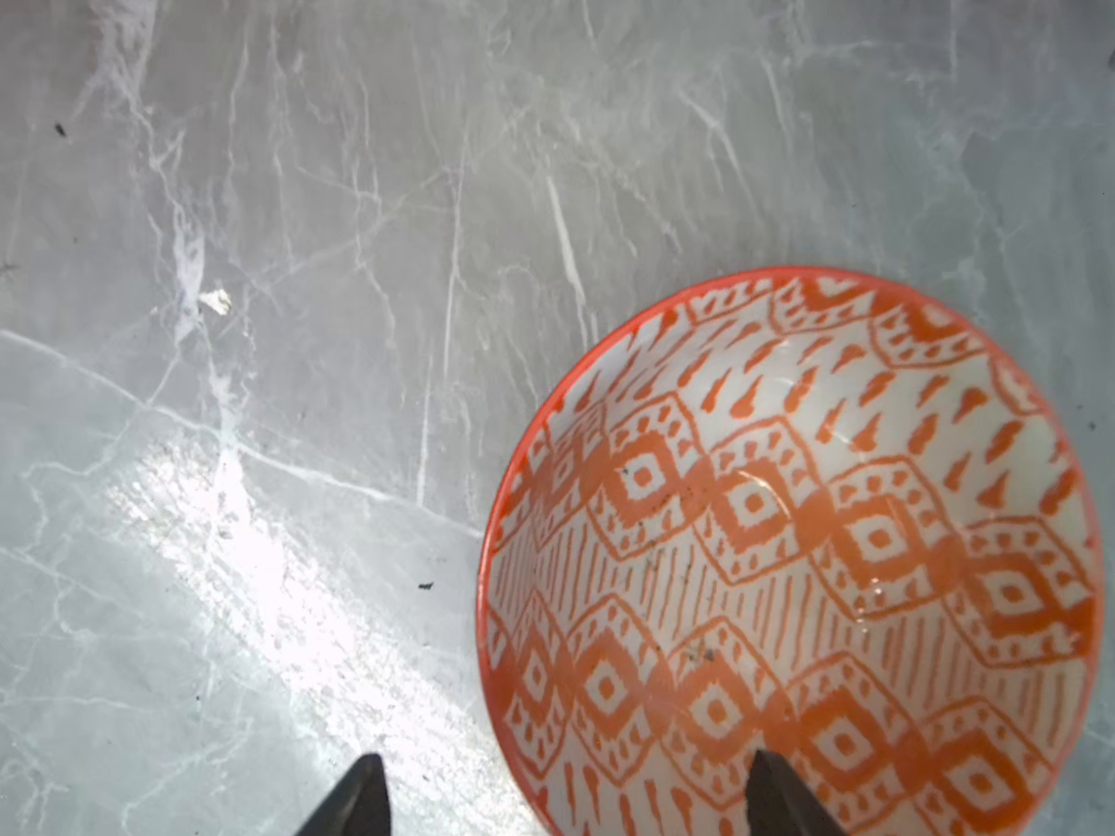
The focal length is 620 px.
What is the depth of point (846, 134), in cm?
17.0
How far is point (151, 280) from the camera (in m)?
0.160
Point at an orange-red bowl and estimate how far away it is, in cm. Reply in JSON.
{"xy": [786, 603], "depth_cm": 15.7}
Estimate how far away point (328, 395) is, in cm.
16.3
